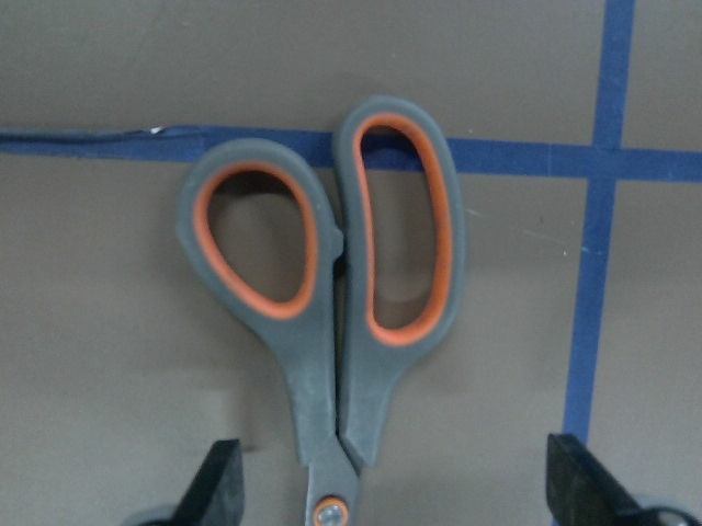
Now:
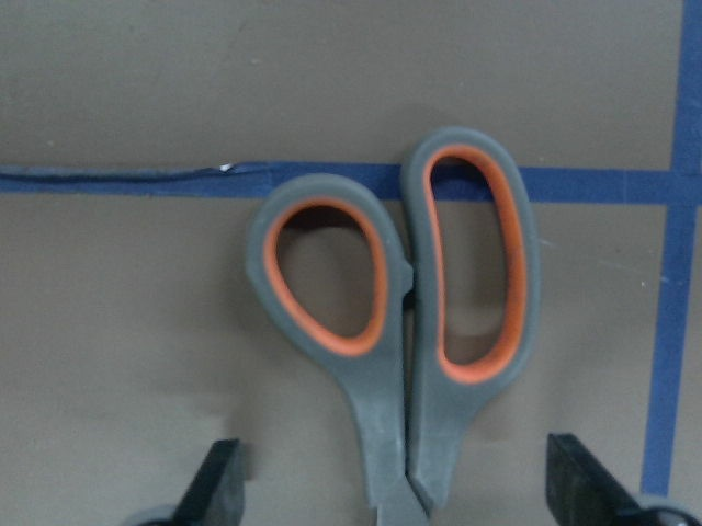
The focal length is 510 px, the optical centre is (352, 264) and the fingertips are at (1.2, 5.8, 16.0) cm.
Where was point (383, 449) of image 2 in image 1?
[314, 410]
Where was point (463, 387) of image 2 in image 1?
[391, 350]
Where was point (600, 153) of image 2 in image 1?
[526, 127]
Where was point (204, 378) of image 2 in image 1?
[136, 342]
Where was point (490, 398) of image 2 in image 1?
[417, 360]
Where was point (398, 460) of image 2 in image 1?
[329, 420]
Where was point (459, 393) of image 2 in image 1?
[387, 356]
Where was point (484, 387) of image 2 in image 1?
[411, 350]
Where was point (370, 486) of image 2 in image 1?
[301, 445]
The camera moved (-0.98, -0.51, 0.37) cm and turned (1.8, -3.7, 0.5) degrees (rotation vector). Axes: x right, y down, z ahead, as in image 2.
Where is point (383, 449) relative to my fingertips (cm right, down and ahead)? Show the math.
Same point in image 1: (314, 410)
Lens distortion: small
With the camera's turn undone = (314, 410) rotated by (-1.8, 3.7, -0.5) degrees = (348, 427)
Shift in x = 348 − 383 = -35 px
Pixels from centre = 348 − 352 = -4 px
Depth = (focal length × move right − pixels from centre × move ahead) ÷ shift = (510 × (-0.98) − (-4) × 0.37) ÷ (-35) = (-499.8 − (-1.48)) ÷ (-35) = -498.32 ÷ (-35) = 14.2 cm
Right of the camera = (x − centre x) × depth ÷ focal length = (383 − 352) × 14.2 ÷ 510 = 0.9 cm
Down from the camera = (y − centre y) × depth ÷ focal length = (449 − 264) × 14.2 ÷ 510 = 5.2 cm
From the fingertips = (right, down, depth) − fingertips = (0.9, 5.2, 14.2) − (1.2, 5.8, 16.0) = (-0.3, -0.6, -1.8) cm
Would closing now pinch that exact spot? yes
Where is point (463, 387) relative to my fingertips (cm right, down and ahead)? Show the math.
Same point in image 1: (391, 350)
Lens distortion: small
With the camera's turn undone = (391, 350) rotated by (-1.8, 3.7, -0.5) degrees = (425, 367)
Shift in x = 425 − 463 = -38 px
Pixels from centre = 425 − 352 = 73 px
Depth = (focal length × move right − pixels from centre × move ahead) ÷ shift = (510 × (-0.98) − 73 × 0.37) ÷ (-38) = (-499.8 − 27.01) ÷ (-38) = -526.81 ÷ (-38) = 13.9 cm
Right of the camera = (x − centre x) × depth ÷ focal length = (463 − 352) × 13.9 ÷ 510 = 3.0 cm
Down from the camera = (y − centre y) × depth ÷ focal length = (387 − 264) × 13.9 ÷ 510 = 3.4 cm
From the fingertips = (right, down, depth) − fingertips = (3.0, 3.4, 13.9) − (1.2, 5.8, 16.0) = (1.8, -2.4, -2.1) cm
Would closing now pinch that exact spot? no
